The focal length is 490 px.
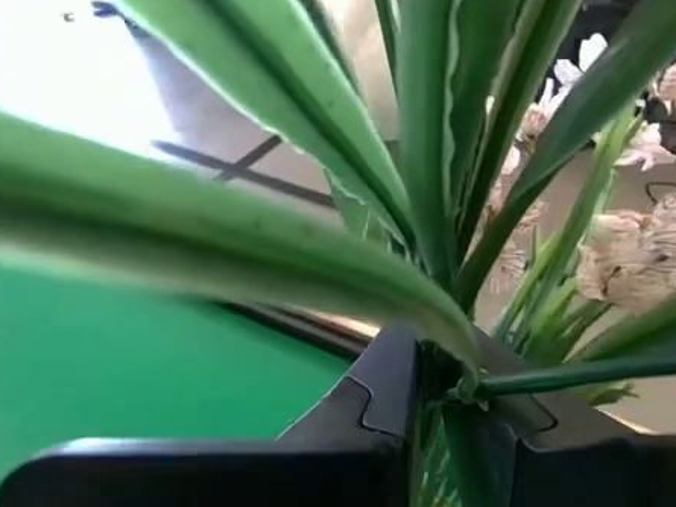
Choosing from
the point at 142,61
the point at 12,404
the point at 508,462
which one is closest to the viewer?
the point at 508,462

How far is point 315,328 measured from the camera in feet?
1.41

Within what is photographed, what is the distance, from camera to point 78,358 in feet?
1.43

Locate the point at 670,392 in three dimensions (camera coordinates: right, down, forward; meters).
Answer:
(0.935, 0.391, 1.291)

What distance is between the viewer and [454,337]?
8.8 cm

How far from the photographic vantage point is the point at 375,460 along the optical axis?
34mm

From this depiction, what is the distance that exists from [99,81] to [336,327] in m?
3.04

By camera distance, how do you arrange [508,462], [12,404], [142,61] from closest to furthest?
[508,462]
[12,404]
[142,61]

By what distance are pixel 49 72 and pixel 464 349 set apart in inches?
140.49

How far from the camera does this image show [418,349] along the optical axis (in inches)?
3.38

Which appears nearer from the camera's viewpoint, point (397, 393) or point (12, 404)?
point (397, 393)

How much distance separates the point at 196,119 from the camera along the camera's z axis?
102.24 inches

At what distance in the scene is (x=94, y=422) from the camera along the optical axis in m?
0.39

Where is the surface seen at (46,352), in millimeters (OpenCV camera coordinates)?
(-244, 84, 442)

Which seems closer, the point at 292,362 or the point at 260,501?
the point at 260,501

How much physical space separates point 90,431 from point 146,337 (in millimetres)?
89

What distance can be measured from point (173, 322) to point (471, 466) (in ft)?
1.37

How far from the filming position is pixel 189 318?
0.46 m

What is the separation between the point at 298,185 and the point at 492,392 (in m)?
2.09

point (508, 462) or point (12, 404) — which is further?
point (12, 404)

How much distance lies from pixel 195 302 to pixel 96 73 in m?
3.04

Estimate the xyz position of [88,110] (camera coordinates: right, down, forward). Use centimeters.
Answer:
(-128.2, -74.5, 270.9)

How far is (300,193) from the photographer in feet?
6.82
